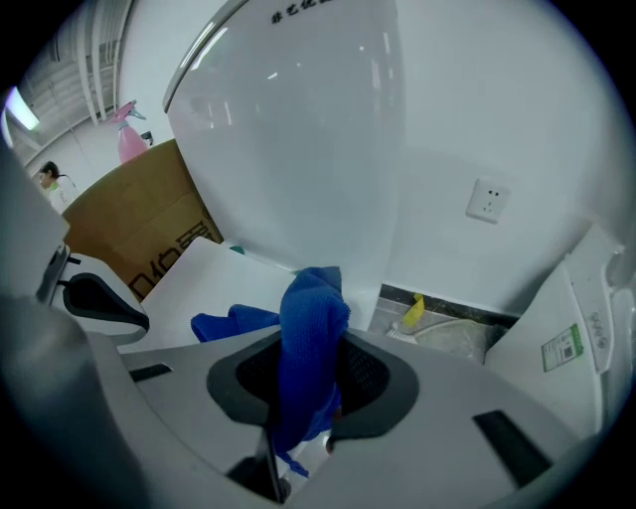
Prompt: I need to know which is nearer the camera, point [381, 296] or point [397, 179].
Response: point [397, 179]

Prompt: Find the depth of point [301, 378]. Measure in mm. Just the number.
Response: 72

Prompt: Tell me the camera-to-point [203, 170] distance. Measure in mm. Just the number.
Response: 182

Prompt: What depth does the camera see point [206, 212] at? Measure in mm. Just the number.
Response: 310

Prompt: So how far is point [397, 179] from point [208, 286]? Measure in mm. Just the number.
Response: 246

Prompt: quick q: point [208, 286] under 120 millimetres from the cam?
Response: Nope.

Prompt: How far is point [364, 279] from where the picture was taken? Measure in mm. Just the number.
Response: 163

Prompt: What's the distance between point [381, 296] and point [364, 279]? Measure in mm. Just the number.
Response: 488

